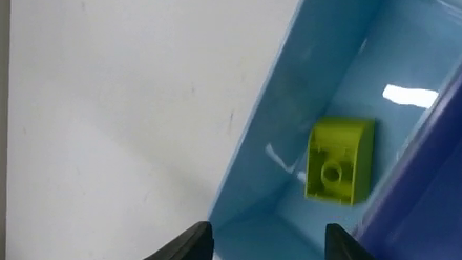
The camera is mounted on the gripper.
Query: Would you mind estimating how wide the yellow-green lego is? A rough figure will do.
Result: Something like 3 cm.
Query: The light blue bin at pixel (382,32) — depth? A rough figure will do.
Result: Depth: 22 cm.
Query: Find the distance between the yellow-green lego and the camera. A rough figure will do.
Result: That's 22 cm.
